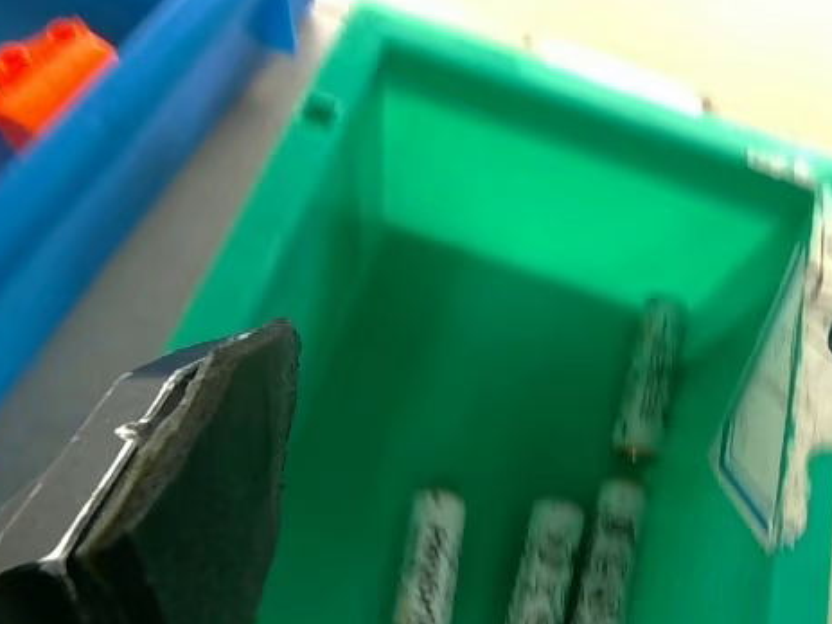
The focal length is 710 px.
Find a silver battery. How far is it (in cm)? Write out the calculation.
Pixel: (602, 601)
Edges: (582, 577), (628, 586)
Span in the image = √((628 - 582)² + (586 - 577)²) = 47 px
Actual span ≈ 1.2 cm
Depth = focal length × actual span / span in the image = 710 × 1.2 / 47 = 18.1 cm
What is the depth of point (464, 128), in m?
0.176
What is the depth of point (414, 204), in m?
0.207
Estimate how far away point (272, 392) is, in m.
0.088
